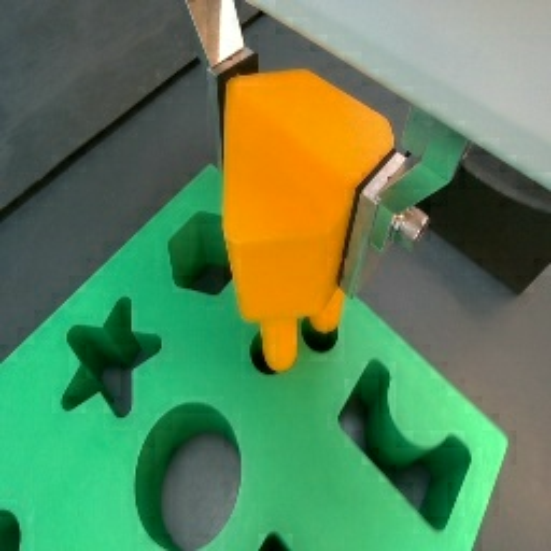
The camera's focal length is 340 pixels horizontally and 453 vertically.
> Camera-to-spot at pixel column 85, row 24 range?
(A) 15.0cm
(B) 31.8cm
(B) 31.8cm
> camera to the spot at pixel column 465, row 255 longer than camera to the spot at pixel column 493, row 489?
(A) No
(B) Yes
(B) Yes
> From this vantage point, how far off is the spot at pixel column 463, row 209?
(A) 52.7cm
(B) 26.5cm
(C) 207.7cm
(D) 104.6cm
(B) 26.5cm
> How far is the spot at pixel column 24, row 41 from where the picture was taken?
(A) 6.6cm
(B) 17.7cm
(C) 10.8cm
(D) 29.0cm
(D) 29.0cm
